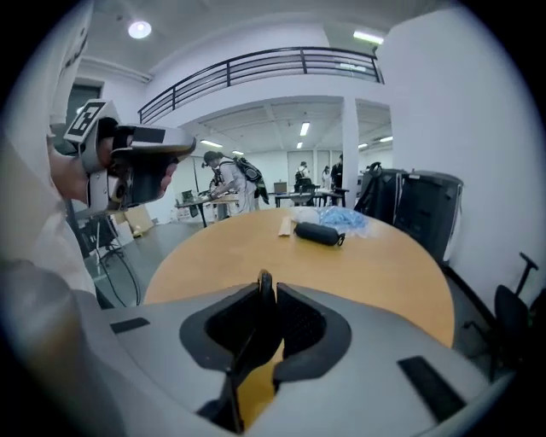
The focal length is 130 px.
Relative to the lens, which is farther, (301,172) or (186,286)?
(301,172)

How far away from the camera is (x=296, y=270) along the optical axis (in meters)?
0.321

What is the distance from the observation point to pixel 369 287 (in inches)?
9.22

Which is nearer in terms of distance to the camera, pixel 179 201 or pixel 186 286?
pixel 186 286

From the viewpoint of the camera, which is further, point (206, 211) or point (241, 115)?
point (206, 211)

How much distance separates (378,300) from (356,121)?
2.578m

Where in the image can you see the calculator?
(258, 332)

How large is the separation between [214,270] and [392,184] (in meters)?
2.037

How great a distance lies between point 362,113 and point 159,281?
12.273 feet

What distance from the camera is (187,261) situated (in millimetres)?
377

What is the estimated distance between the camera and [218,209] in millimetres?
3594

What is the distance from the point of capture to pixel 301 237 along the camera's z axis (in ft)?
1.555

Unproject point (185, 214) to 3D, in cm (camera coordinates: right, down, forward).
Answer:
(-278.8, -14.2, 363.6)

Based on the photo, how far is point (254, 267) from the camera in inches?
13.60

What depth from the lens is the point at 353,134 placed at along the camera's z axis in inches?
67.83

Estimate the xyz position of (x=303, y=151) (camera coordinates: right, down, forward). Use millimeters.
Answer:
(1131, -2559, 4483)

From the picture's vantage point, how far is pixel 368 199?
1.476m

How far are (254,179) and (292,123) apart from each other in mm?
2564
